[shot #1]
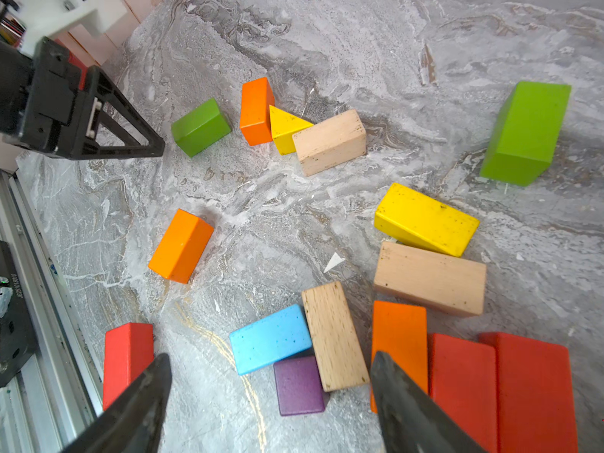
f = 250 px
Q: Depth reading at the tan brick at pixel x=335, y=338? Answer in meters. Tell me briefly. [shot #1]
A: Depth: 0.171 m.
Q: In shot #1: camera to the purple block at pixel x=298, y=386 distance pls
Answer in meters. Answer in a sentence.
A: I'd estimate 0.167 m.
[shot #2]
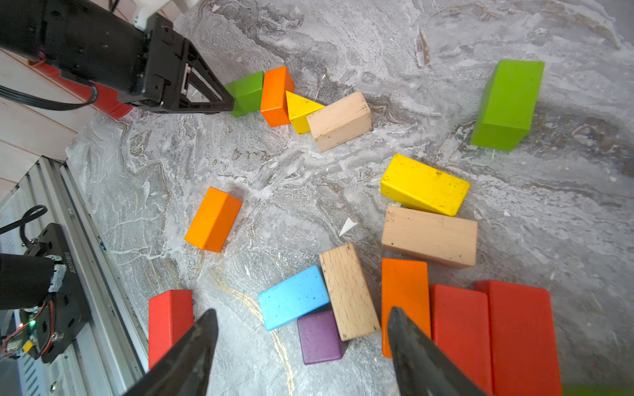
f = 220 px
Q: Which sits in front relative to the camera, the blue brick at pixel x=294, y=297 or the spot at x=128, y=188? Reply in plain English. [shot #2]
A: The blue brick at pixel x=294, y=297, by the look of it.
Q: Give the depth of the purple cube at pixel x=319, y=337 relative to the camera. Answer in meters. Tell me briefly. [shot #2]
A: 0.163 m.
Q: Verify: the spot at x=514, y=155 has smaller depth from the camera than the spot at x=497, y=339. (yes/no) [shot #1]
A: No.
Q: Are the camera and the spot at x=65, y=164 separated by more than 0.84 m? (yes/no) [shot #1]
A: No.
